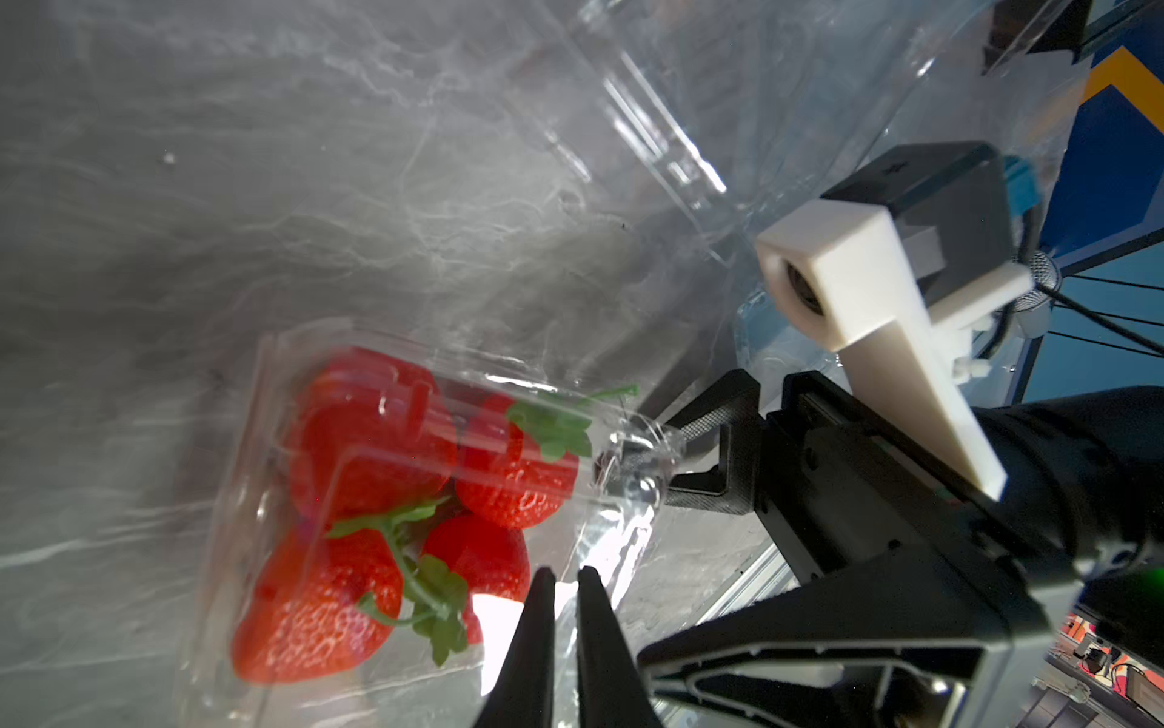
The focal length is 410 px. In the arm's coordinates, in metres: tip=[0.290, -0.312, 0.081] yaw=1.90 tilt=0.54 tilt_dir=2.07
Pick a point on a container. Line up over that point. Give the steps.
Container: at (547, 486)
Where the gripper would land: (515, 501)
Gap right in the picture ≈ 0.011 m
Gap up in the picture ≈ 0.001 m
Picture right, in the arm's axes = (cos(yaw), sin(yaw)) = (cos(1.90), sin(1.90)) = (-0.323, 0.946)
Picture up, in the arm's axes = (-sin(yaw), cos(yaw)) = (-0.946, -0.323)
Move = gap right * picture right + gap up * picture up = 0.011 * (-0.323, 0.946) + 0.001 * (-0.946, -0.323) = (-0.004, 0.010) m
New position = tip + move = (0.290, -0.312) + (-0.004, 0.010) = (0.286, -0.302) m
Distance to move = sqrt((-0.004)^2 + 0.010^2) = 0.011 m
Already lined up (within 0.02 m)? 0.011 < 0.02, so yes
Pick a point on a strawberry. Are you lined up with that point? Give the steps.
Strawberry: at (309, 633)
Where the gripper would land: (515, 501)
Gap right in the picture ≈ -0.056 m
Gap up in the picture ≈ -0.012 m
Picture right, in the arm's axes = (cos(yaw), sin(yaw)) = (cos(1.90), sin(1.90)) = (-0.323, 0.946)
Picture up, in the arm's axes = (-sin(yaw), cos(yaw)) = (-0.946, -0.323)
Move = gap right * picture right + gap up * picture up = -0.056 * (-0.323, 0.946) + (-0.012) * (-0.946, -0.323) = (0.029, -0.049) m
New position = tip + move = (0.290, -0.312) + (0.029, -0.049) = (0.319, -0.361) m
Distance to move = sqrt(0.029^2 + (-0.049)^2) = 0.057 m
Lined up (within 0.02 m)? 0.057 >= 0.02, so no
